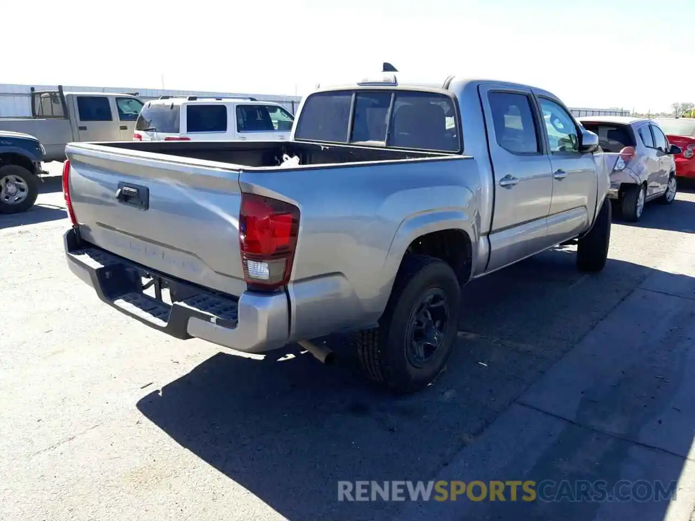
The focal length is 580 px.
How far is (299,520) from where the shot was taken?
267cm

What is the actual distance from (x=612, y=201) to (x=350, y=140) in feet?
23.7

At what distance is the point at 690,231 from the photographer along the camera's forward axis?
9117 millimetres

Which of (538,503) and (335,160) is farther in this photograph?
(335,160)

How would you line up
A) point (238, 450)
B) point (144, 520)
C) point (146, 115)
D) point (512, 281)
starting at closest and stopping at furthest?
point (144, 520)
point (238, 450)
point (512, 281)
point (146, 115)

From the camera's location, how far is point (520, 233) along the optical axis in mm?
4816

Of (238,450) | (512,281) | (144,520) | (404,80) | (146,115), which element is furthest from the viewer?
(146,115)

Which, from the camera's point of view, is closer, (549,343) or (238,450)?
(238,450)

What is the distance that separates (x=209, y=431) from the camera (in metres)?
3.37

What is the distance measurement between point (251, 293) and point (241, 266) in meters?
0.14

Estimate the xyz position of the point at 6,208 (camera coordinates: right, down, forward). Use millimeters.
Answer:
(-5682, -865, 9711)

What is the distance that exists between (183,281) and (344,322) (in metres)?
0.93

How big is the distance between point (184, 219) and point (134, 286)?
2.77 feet

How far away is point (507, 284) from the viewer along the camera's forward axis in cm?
620

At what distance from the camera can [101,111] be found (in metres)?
14.4

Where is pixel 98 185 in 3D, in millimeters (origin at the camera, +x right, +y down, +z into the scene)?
(-1556, -470, 3641)

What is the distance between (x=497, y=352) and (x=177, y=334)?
8.15 feet

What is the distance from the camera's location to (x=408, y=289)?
3.49m

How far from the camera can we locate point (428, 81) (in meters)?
4.47

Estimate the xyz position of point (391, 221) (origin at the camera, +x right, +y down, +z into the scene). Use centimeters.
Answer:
(25, -22, 328)

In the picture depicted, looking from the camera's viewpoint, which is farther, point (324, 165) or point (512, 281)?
point (512, 281)

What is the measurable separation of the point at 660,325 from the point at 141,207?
4.36 meters

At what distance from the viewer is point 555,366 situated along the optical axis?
425cm
